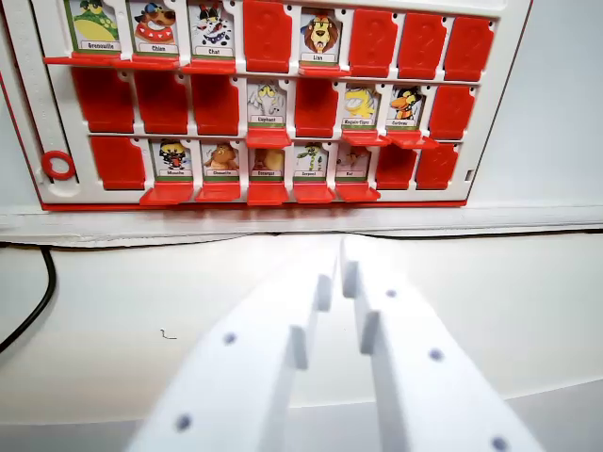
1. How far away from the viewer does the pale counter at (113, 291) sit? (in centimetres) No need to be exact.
23
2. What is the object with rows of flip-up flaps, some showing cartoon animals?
A guessing game board
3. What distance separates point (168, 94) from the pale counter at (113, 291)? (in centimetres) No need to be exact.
14
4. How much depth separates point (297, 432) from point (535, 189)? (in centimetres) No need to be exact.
7
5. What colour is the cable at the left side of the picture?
Black
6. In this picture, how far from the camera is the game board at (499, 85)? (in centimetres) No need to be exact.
22
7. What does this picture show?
A red and white game board with cartoon animal cards sits on a white surface, with a blurry white gripper in the foreground and a black cable at the left.
